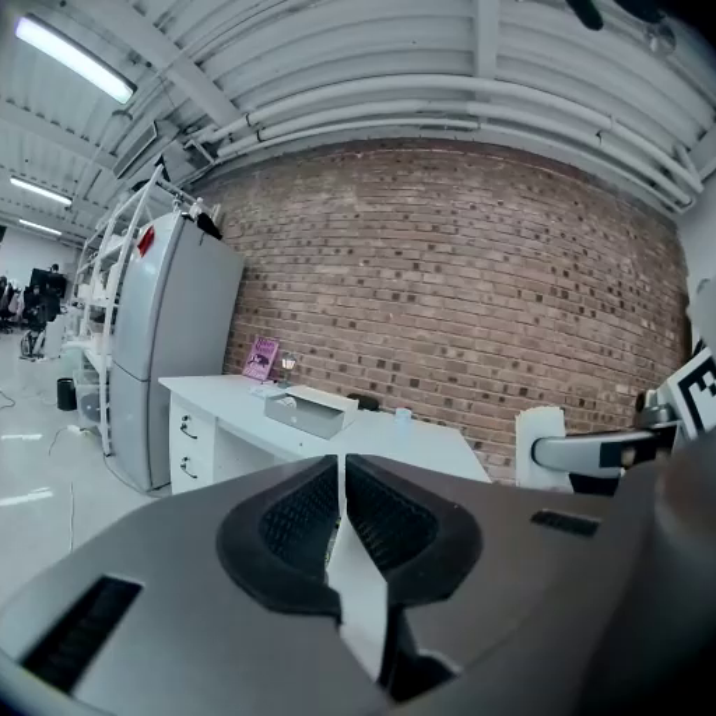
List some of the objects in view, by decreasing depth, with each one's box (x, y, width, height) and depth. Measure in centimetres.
- pink book: [243, 336, 35, 46]; 118.2 cm
- black object: [347, 393, 33, 18]; 98.4 cm
- black object: [196, 213, 26, 28]; 94.0 cm
- white table: [159, 375, 329, 302]; 67.5 cm
- gray box: [264, 394, 81, 45]; 57.2 cm

